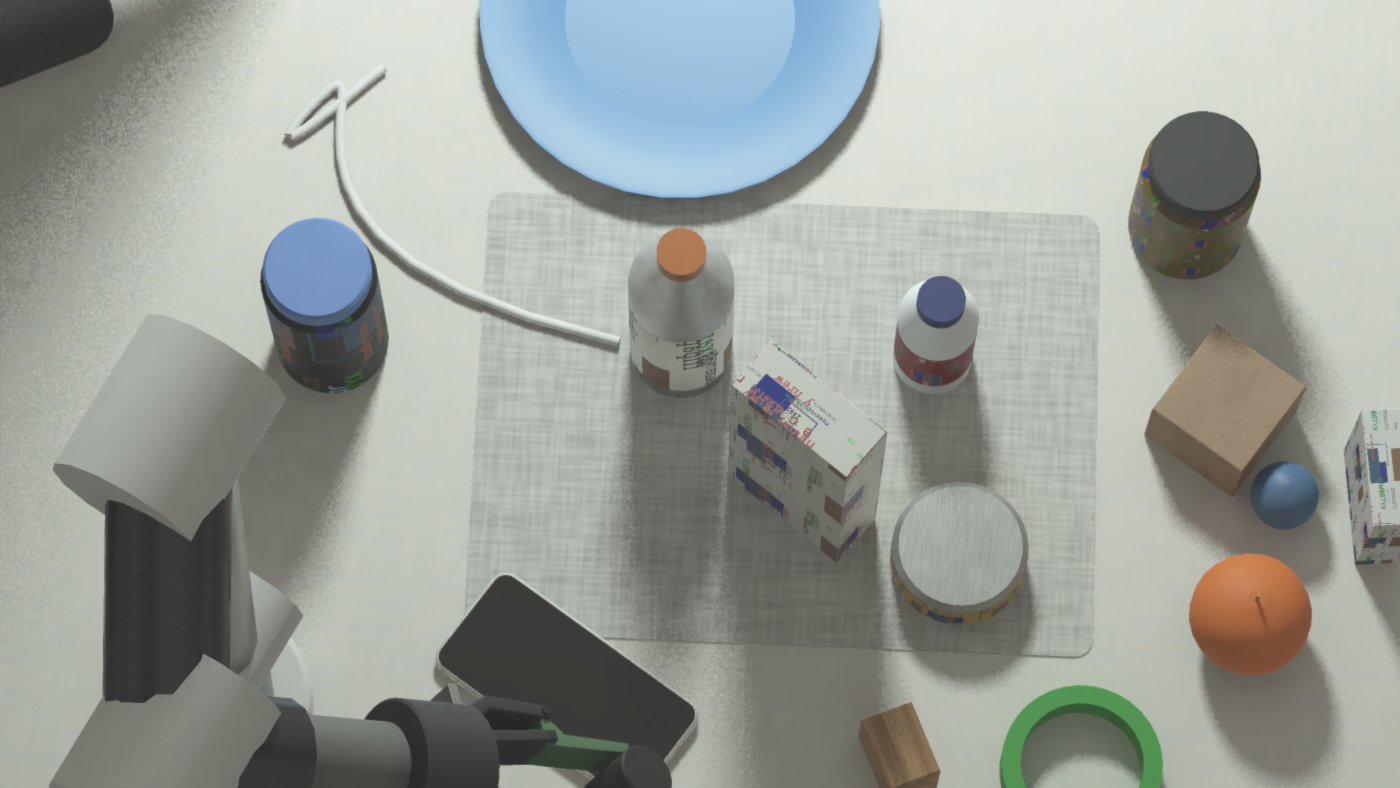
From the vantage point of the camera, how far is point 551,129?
300.5cm

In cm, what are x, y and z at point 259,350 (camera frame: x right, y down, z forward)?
(-28.0, -2.8, 297.4)

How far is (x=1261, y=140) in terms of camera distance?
3021 millimetres

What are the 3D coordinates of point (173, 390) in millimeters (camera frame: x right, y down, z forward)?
(-257, -2, 2287)

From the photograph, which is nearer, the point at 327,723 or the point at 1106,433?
the point at 327,723

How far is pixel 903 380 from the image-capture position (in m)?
2.967

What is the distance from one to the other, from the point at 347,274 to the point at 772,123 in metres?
0.328

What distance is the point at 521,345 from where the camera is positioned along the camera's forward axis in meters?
2.975

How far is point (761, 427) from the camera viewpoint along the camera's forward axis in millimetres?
2802

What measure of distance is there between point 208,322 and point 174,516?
709 mm

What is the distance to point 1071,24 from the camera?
3.046 meters

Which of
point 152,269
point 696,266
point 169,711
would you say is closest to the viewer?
point 169,711

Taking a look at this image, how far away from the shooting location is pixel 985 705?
290.4 centimetres

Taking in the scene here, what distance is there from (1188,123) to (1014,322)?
18.0 centimetres

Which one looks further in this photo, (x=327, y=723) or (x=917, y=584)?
(x=917, y=584)

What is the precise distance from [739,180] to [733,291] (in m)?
0.160

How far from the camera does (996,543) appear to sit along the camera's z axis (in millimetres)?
2899

